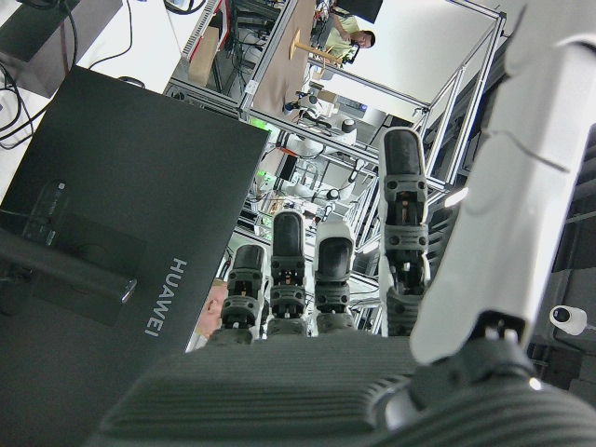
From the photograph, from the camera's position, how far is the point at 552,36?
3.12 inches

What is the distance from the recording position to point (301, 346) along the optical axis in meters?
0.099

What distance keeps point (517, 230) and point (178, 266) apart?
549mm

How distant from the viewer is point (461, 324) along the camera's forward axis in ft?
0.261

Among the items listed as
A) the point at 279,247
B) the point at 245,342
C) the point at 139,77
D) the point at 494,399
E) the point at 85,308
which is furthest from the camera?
the point at 139,77

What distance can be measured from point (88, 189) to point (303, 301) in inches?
19.30

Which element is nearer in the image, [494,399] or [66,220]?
[494,399]

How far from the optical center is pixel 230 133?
0.613 metres

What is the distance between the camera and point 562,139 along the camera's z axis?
0.077 metres

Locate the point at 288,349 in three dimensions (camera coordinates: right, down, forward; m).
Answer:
(-0.003, 0.028, 0.097)

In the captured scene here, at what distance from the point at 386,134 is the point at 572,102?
0.114 metres

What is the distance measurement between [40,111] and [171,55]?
551 mm

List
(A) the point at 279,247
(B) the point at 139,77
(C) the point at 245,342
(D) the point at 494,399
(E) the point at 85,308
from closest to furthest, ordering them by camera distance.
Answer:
(D) the point at 494,399, (C) the point at 245,342, (A) the point at 279,247, (E) the point at 85,308, (B) the point at 139,77

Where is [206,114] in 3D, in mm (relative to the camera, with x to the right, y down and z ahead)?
(-133, -161, 617)

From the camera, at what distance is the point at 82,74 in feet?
2.097

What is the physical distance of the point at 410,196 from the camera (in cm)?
17.0

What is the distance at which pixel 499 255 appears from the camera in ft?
0.253

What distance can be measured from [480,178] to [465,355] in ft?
0.111

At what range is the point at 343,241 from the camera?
0.217m

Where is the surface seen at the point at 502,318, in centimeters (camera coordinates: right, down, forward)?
(3.6, 1.6, 7.7)

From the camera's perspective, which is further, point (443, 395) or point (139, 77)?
point (139, 77)

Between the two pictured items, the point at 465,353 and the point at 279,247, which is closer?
the point at 465,353

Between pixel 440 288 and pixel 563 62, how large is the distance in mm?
47
